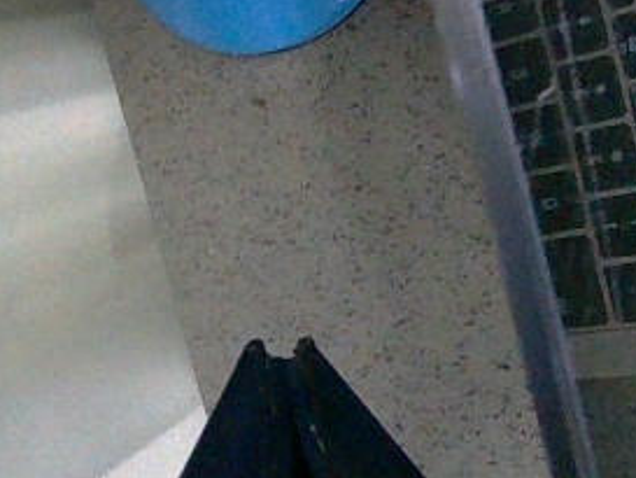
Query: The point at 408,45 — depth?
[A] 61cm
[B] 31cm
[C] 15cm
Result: [B] 31cm
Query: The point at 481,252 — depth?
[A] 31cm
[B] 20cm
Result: [A] 31cm
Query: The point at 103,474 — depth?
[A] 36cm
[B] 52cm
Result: [A] 36cm
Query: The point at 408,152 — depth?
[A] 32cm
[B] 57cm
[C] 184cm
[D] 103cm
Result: [A] 32cm
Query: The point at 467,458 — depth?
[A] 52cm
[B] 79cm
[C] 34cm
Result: [C] 34cm
